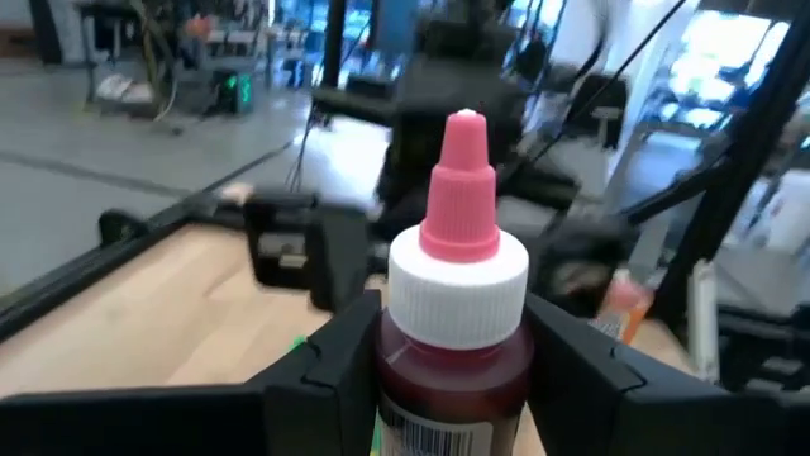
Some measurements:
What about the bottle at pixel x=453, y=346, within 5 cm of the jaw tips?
Yes
